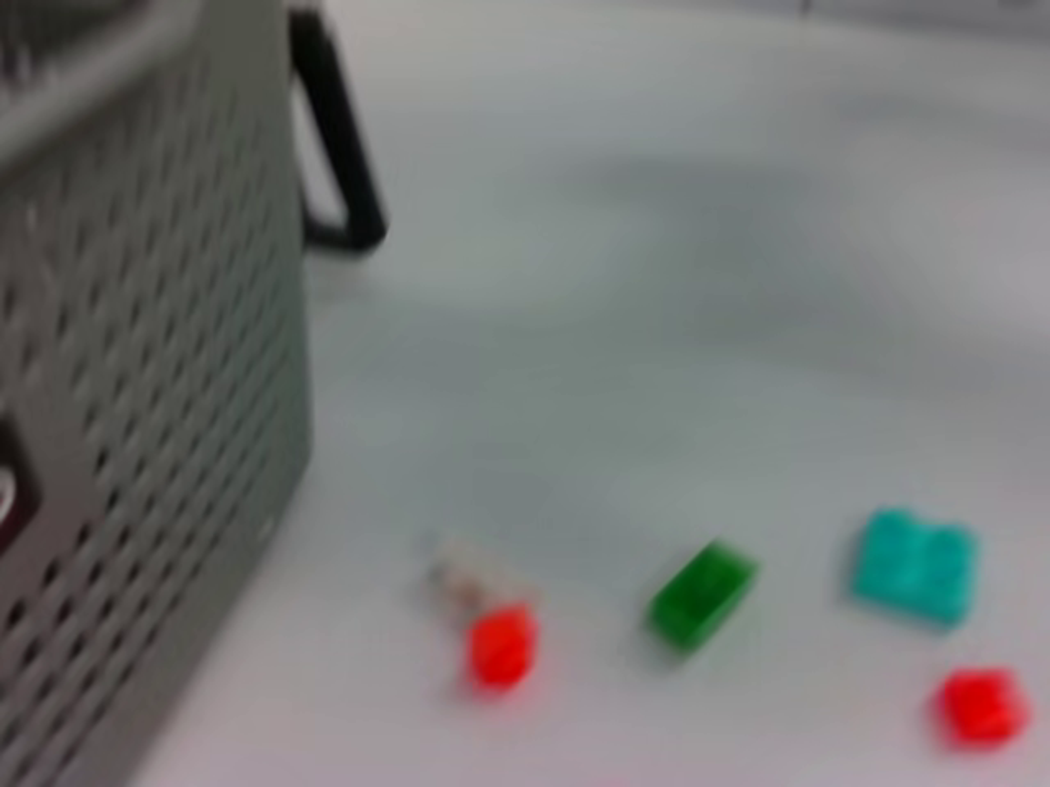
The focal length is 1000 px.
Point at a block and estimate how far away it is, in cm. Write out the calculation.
Location: (698, 599)
Endpoints: (665, 638), (736, 551)
Span in pixels = sqrt((736 - 665)^2 + (638 - 551)^2) = 112 px
Real span ≈ 3.4 cm
Distance from the camera = focal length * real span / span in pixels = 1000 * 3.4 / 112 = 30.4 cm
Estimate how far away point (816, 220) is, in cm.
48.1
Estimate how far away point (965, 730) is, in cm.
25.9
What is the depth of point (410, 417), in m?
0.358
